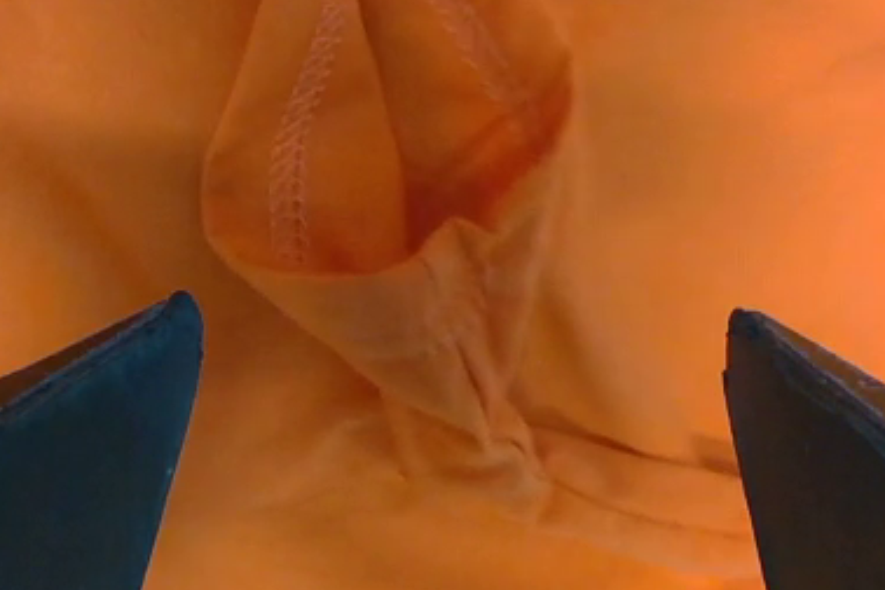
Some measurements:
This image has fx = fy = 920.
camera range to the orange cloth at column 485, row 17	19 cm
